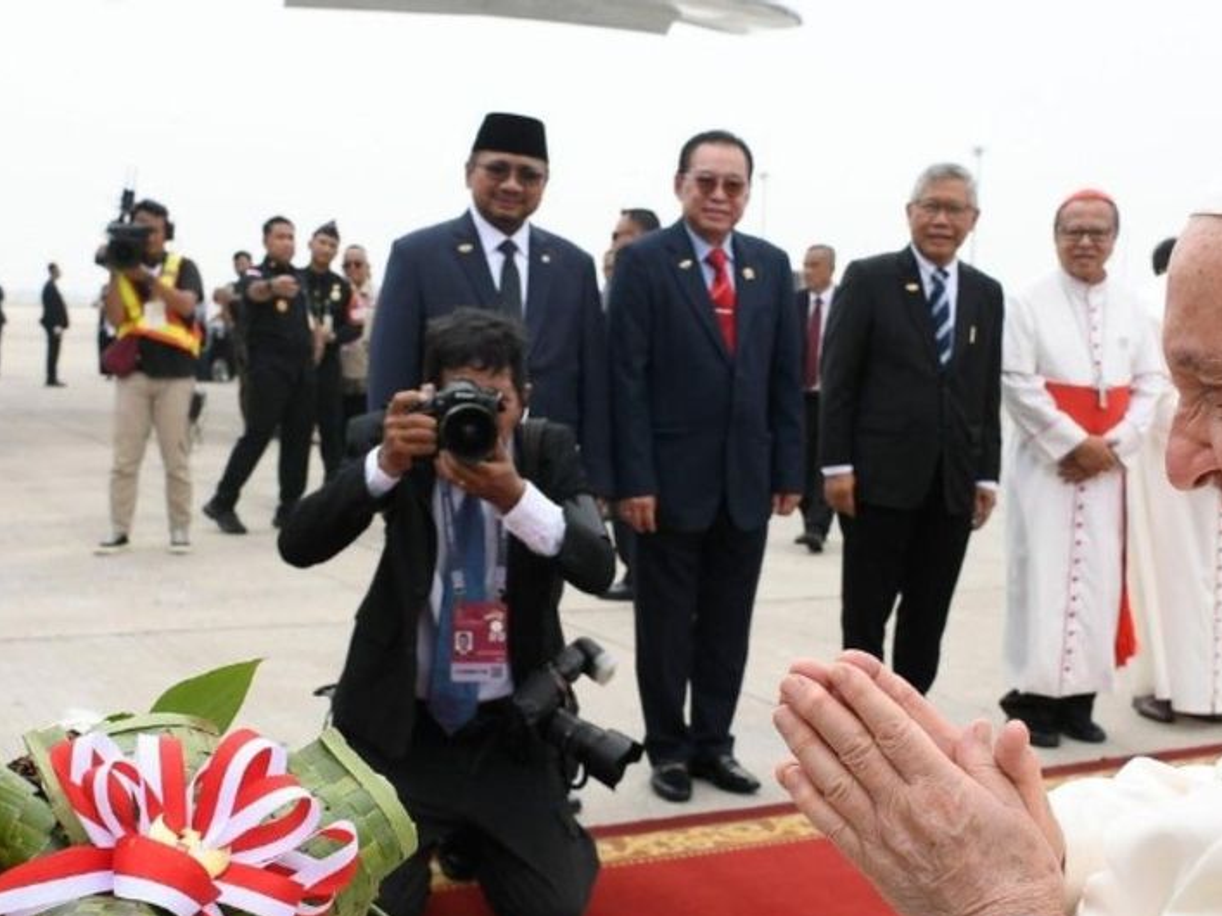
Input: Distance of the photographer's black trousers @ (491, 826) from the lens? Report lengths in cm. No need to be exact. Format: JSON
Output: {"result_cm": 443}
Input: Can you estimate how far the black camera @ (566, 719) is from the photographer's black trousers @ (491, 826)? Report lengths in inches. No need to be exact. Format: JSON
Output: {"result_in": 10}
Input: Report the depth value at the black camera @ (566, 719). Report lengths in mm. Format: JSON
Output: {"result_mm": 4438}
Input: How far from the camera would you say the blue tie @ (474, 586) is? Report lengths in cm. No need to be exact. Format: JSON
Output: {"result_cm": 449}
